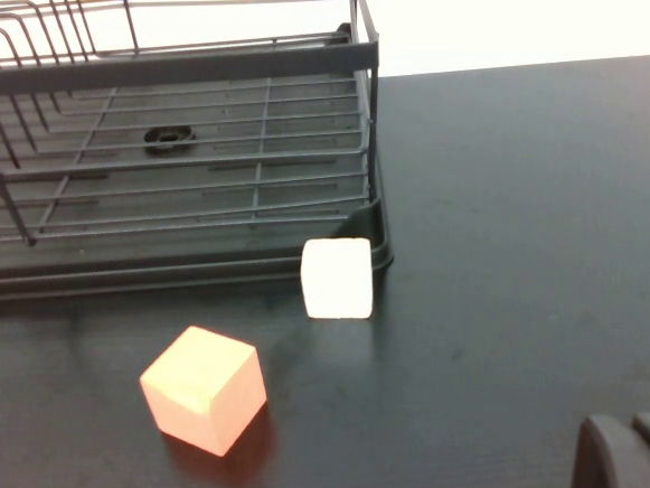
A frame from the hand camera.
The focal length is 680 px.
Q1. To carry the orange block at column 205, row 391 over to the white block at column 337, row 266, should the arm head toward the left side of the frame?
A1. no

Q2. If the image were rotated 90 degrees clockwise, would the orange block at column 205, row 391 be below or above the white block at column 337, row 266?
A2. above

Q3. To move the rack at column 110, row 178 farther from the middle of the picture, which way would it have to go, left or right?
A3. left

